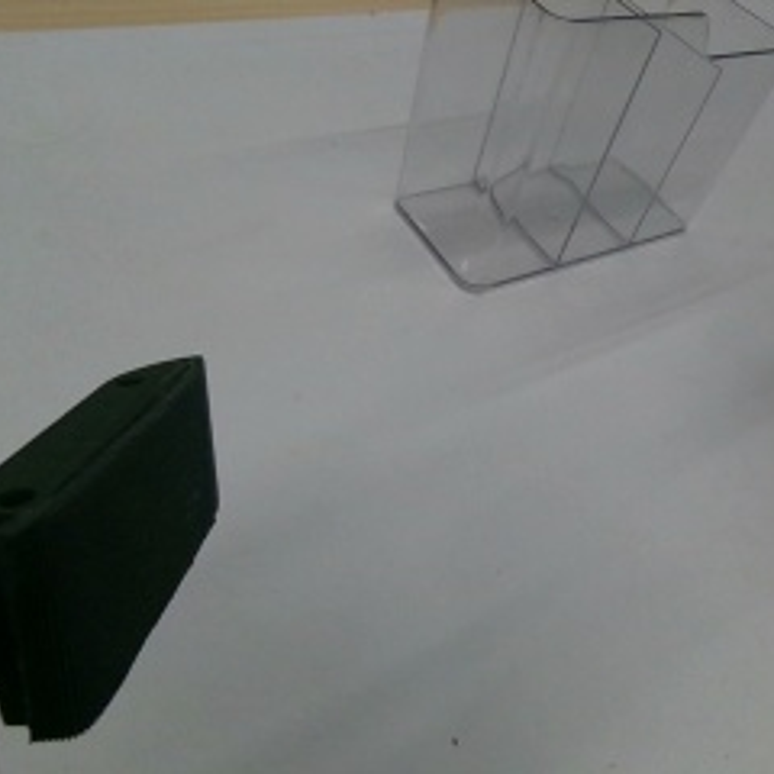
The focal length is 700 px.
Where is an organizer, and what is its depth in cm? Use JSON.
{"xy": [588, 101], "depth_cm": 21.3}
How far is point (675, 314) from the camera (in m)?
0.280
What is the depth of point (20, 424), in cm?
18.7
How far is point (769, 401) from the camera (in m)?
0.261
